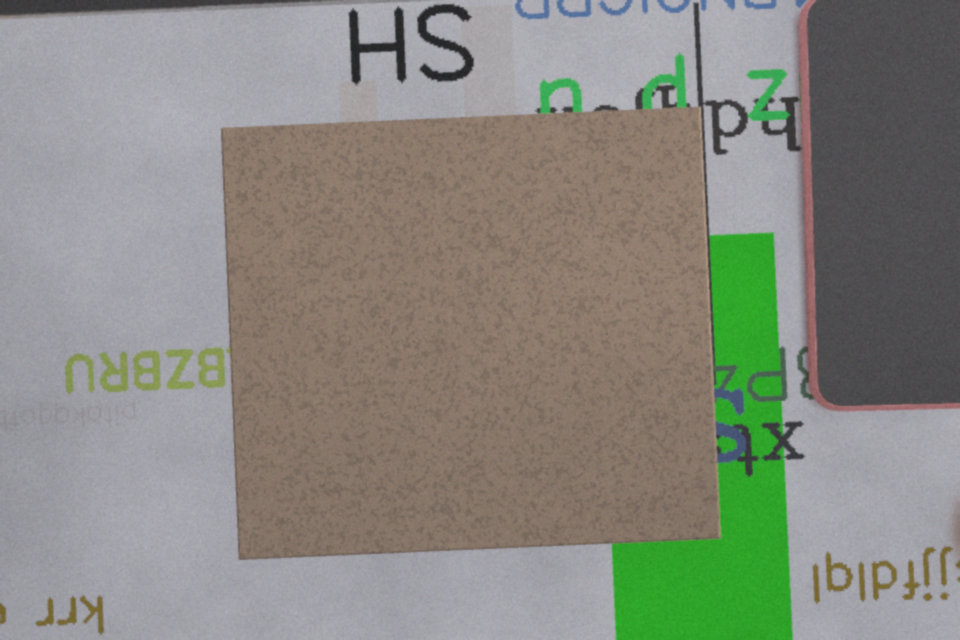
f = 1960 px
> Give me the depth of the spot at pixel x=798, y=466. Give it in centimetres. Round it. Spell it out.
seventy-two centimetres
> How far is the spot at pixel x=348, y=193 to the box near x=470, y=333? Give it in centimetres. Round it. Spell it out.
six centimetres
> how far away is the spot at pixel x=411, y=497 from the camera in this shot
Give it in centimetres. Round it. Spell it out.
sixty-seven centimetres
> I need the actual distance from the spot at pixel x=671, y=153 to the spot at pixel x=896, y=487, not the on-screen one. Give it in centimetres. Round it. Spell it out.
sixteen centimetres
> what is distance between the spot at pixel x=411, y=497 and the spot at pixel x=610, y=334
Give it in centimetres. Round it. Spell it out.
nine centimetres
